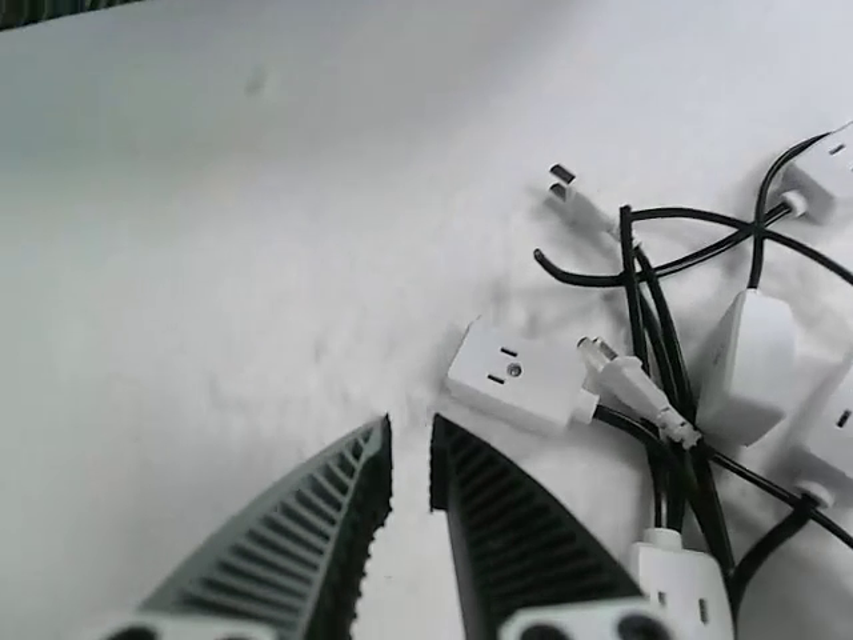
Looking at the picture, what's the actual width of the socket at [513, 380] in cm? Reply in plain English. The estimated width of the socket at [513, 380] is 3.3 cm.
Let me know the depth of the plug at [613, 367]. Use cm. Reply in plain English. The depth of the plug at [613, 367] is 22.2 cm.
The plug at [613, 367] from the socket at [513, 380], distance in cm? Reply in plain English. The vector from the plug at [613, 367] to the socket at [513, 380] has a length of 3.7 cm.
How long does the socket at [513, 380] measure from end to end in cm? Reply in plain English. End to end, the socket at [513, 380] spans about 5.6 cm.
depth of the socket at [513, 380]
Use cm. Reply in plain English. The distance from the camera to the socket at [513, 380] is 22.8 cm.
